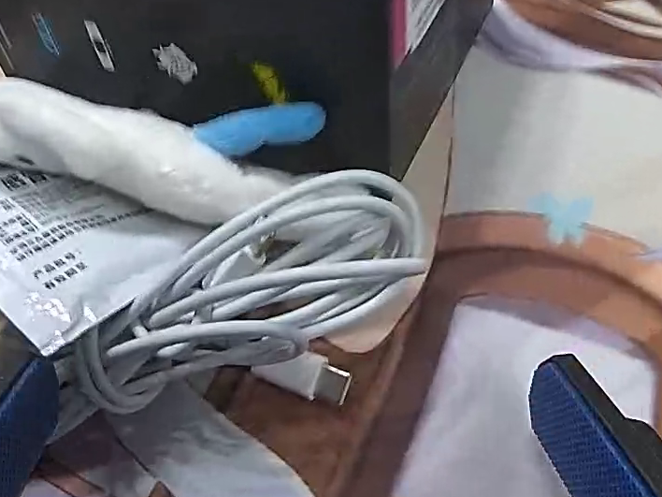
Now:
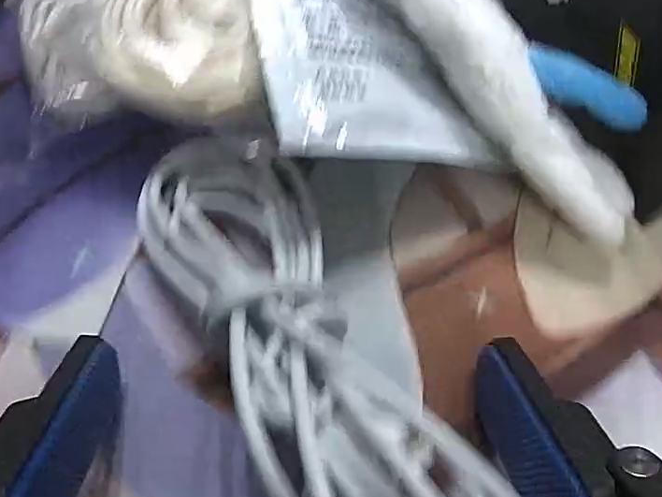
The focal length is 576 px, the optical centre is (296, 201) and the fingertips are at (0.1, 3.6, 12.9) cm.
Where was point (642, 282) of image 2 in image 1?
[418, 250]
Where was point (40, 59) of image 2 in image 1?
out of view
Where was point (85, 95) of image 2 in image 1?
out of view
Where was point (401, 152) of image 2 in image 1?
[143, 288]
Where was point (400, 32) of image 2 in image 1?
[83, 191]
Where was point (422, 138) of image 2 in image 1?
[154, 265]
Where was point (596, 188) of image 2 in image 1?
[322, 204]
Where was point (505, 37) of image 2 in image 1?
[167, 135]
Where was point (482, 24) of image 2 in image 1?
[141, 137]
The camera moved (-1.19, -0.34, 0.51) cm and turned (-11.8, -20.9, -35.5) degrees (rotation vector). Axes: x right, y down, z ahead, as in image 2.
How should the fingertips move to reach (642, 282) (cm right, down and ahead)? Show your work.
In image 1: (418, 250)
Lens distortion: too large to triangulate
Depth ~ 12.8 cm
Right of the camera ~ 8.9 cm
Down from the camera ~ 2.1 cm
From the fingertips = (right, down, depth) - fingertips = (8.9, 2.1, 12.8) - (0.1, 3.6, 12.9) = (8.8, -1.5, -0.1) cm
Between the fingers? no
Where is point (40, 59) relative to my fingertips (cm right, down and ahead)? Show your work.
In image 1: out of view, so can't triangulate
Depth ~ 15.1 cm
Right of the camera ~ -7.4 cm
Down from the camera ~ -4.1 cm
From the fingertips = (right, down, depth) - fingertips = (-7.4, -4.1, 15.1) - (0.1, 3.6, 12.9) = (-7.5, -7.7, 2.2) cm
Between the fingers? no
